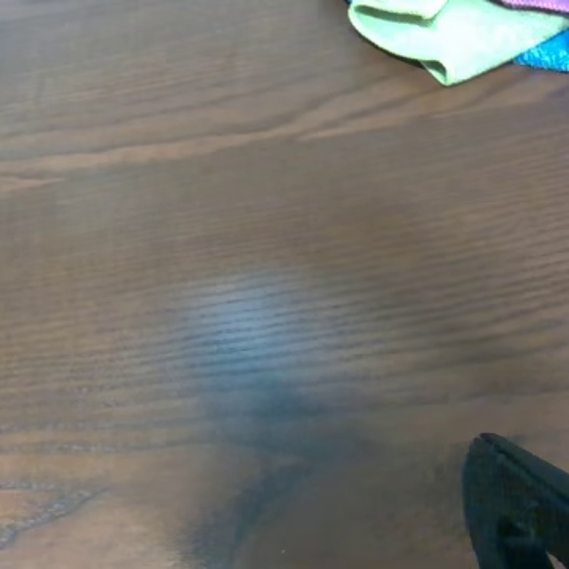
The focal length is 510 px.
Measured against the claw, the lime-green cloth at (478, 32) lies right.
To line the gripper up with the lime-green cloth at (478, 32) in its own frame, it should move 6.1 inches to the right and 3.2 inches up.
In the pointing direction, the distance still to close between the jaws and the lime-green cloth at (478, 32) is 10.3 inches.
